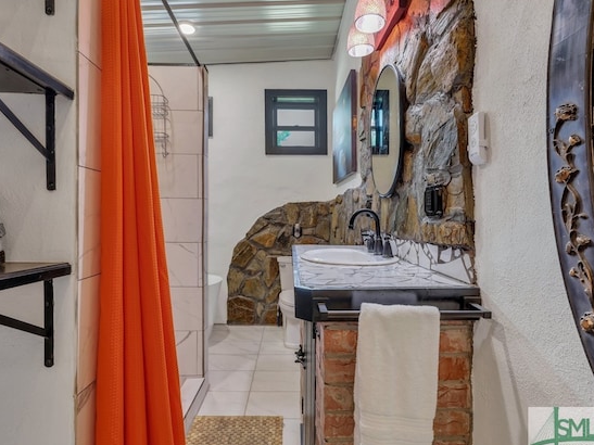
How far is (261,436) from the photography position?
5.87 ft

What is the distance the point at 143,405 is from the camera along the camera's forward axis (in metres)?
0.89

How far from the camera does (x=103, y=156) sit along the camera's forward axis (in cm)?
86

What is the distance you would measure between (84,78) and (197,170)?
1.40 metres

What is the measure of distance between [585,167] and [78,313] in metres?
1.07

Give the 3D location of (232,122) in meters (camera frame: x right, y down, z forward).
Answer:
(-0.69, -1.08, 3.72)

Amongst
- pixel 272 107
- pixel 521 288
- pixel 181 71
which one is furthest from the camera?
pixel 272 107

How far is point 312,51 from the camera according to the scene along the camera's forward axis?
11.9ft

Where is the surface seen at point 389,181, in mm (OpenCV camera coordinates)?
(470, -208, 1772)

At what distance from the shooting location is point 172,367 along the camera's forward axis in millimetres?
1005

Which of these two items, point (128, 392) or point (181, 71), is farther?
point (181, 71)

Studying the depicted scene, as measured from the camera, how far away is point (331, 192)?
3724 millimetres

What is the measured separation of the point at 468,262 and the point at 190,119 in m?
1.82

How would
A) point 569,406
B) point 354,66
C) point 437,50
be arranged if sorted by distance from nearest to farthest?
point 569,406, point 437,50, point 354,66

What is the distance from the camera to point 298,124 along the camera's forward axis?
149 inches

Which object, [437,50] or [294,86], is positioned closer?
[437,50]

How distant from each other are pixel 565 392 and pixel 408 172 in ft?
3.34

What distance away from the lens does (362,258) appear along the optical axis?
5.56 feet

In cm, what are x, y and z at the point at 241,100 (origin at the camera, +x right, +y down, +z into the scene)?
(-60, -132, 372)

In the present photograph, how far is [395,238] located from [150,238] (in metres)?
1.23

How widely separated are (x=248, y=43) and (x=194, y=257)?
2279 millimetres

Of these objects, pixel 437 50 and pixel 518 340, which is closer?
pixel 518 340

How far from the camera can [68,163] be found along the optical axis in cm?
78
